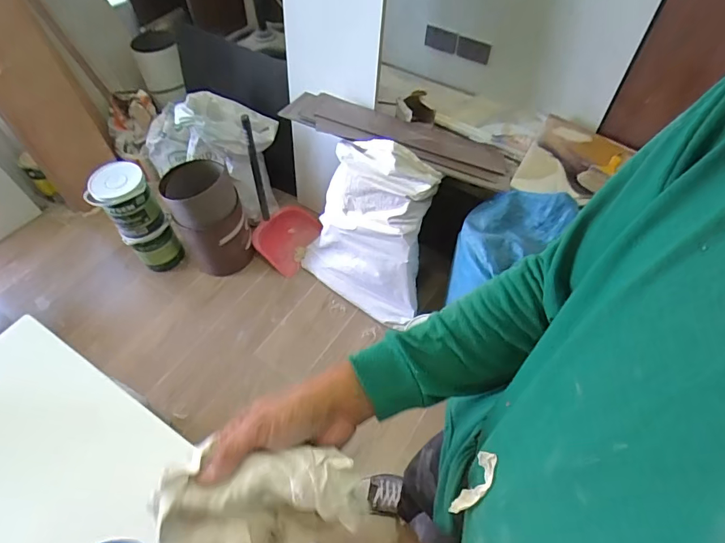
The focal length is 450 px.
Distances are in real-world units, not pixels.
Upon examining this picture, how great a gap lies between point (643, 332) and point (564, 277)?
15.4 centimetres

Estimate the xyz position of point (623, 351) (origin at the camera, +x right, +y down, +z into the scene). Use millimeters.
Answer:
(147, 45, 252)

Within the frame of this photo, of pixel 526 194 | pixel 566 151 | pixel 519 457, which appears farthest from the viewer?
pixel 566 151

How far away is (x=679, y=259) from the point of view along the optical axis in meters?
0.237

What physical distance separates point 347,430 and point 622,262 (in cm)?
27.0

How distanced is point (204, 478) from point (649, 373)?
0.339 meters

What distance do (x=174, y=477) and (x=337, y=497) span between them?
136 mm

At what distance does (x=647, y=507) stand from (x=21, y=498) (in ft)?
2.165

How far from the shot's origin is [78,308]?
5.945ft

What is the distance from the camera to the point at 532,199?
124.8 centimetres

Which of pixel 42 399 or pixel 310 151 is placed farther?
pixel 310 151

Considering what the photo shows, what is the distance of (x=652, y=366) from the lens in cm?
23.1

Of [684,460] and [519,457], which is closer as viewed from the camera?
[684,460]

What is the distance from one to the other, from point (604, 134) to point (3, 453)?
1.816 meters

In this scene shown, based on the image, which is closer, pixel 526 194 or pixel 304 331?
pixel 526 194

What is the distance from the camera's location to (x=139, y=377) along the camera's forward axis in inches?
58.14

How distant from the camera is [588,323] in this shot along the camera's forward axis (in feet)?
0.956

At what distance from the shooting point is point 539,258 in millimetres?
436

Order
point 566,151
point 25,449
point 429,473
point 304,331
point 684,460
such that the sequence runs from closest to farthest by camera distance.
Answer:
point 684,460 < point 25,449 < point 429,473 < point 566,151 < point 304,331

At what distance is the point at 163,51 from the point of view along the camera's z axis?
6.267 feet

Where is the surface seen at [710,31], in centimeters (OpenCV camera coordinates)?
(97.5, -67.2, 125.6)

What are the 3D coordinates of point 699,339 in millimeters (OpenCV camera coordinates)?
(159, 32, 212)

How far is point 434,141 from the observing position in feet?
4.730
